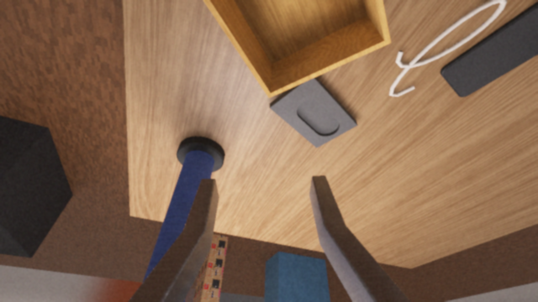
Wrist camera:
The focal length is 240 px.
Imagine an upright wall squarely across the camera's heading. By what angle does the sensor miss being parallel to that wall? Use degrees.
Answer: 42
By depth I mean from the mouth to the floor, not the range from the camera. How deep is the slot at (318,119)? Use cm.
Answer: 0.7
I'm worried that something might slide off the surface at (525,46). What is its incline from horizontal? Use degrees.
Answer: 0
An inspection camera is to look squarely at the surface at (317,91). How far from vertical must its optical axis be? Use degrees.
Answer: 0
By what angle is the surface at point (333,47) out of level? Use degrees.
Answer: 90
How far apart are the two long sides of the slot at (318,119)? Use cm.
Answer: 4.1
